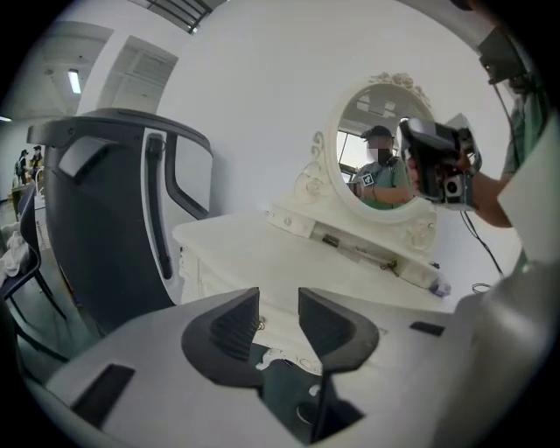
Give the depth of the spot at pixel [206, 129] relative to the camera. Use cm. No need to be exact. I'd estimate 72 centimeters.
Give the depth of the spot at pixel [377, 241] relative to the camera. Use cm. No need to be exact. I'd estimate 39 centimeters.
Give the depth of the spot at pixel [382, 278] relative to the camera. Use cm. No need to be exact. I'd estimate 35 centimeters.
Give the depth of the spot at pixel [193, 160] relative to the camera. Use cm. No need to be exact. I'd estimate 43 centimeters.
Give the depth of the spot at pixel [192, 267] relative to the camera. Use cm. No need to be exact. I'd estimate 31 centimeters.
Give the depth of the spot at pixel [322, 144] relative to the camera. Use cm. No need to be exact. I'd estimate 48 centimeters.
What's the camera's distance to the spot at pixel [264, 272] (cm)? No need to be exact. It's roughly 26 centimeters from the lens.
Quick check: how far is the spot at pixel [206, 129] from the spot at pixel [322, 144] (cm)? No need to be exact. They're about 79 centimeters apart.
